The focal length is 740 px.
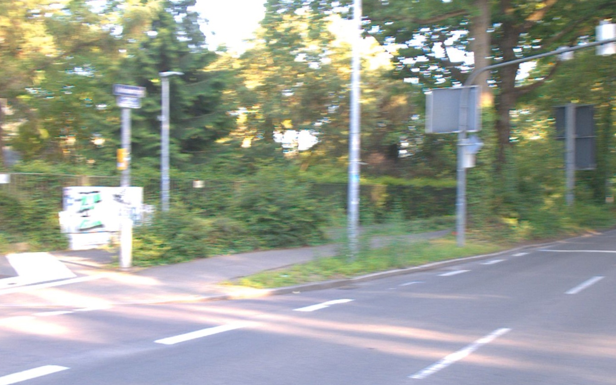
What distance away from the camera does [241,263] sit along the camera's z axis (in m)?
16.0

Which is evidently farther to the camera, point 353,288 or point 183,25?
point 183,25

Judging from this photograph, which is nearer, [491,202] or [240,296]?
[240,296]

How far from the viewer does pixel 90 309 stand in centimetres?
1102

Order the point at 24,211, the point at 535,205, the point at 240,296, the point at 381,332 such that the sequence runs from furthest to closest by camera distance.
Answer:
1. the point at 535,205
2. the point at 24,211
3. the point at 240,296
4. the point at 381,332

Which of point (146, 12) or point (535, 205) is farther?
point (535, 205)

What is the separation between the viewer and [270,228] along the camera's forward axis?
61.8 ft

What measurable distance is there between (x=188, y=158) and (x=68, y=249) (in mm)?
6927

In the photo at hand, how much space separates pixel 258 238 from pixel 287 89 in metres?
25.0

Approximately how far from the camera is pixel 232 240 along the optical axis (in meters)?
17.7

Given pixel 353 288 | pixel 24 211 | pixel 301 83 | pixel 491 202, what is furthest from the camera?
pixel 301 83

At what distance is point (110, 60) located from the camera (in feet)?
72.6

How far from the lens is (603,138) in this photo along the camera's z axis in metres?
44.4

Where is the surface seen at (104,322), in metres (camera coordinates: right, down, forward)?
(-2.64, 1.61, 9.68)

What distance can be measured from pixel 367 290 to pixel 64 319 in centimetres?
557

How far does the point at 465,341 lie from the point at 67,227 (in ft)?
41.2

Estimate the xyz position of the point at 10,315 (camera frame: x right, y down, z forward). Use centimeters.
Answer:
(-417, 164, 1046)

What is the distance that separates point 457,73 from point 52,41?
14502 millimetres

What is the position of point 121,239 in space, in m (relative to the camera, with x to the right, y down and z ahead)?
(-3.96, 0.95, 15.82)

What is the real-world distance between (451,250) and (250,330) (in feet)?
38.8

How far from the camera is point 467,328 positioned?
9161mm

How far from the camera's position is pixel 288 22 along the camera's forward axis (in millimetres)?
21006

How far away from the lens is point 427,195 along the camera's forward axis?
39146 mm
